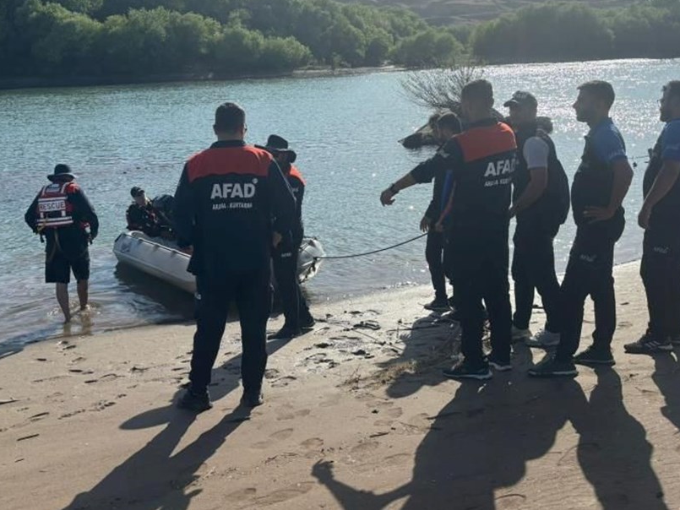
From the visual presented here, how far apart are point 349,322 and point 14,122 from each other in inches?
1471

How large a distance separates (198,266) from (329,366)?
5.28ft

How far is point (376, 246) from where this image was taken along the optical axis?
14.5m

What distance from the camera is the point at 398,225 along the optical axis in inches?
635

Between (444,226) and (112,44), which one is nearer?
(444,226)

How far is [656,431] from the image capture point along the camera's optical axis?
200 inches

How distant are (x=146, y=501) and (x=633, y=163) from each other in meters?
21.8

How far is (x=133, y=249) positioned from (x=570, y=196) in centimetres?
740

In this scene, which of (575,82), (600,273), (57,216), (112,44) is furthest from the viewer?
(112,44)

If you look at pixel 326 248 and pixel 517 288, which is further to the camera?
pixel 326 248

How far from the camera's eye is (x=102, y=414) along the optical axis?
6.07 metres

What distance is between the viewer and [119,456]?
514 centimetres

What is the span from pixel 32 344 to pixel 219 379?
3385 mm

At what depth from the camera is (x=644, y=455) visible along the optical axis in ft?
15.7

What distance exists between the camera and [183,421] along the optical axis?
573 centimetres

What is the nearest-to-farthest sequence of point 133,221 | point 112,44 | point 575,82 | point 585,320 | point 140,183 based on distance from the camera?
1. point 585,320
2. point 133,221
3. point 140,183
4. point 575,82
5. point 112,44

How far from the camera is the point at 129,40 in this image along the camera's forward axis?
7957cm

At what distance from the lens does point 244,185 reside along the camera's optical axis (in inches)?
223

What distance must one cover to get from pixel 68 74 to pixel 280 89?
2197cm

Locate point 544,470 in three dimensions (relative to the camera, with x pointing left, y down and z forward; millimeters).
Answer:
(-998, 1055, 4640)

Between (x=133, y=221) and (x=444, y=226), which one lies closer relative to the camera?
(x=444, y=226)

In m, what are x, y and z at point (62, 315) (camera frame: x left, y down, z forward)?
(3.13, 0.68, 10.64)

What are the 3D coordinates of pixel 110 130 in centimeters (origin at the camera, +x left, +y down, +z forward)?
(928, -503, 3809)
